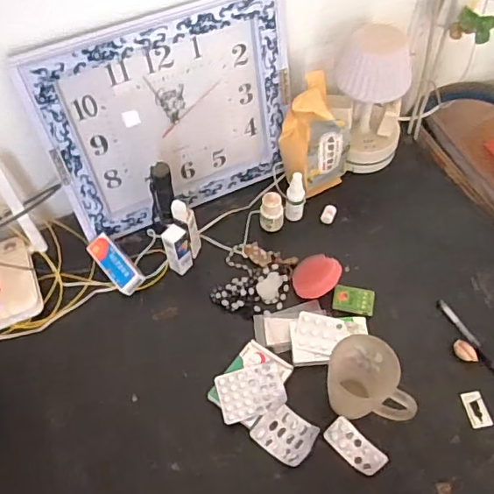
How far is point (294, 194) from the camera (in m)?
0.803
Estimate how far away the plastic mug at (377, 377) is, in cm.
64.0
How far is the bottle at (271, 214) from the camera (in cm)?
82.2
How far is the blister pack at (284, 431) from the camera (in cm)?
65.6
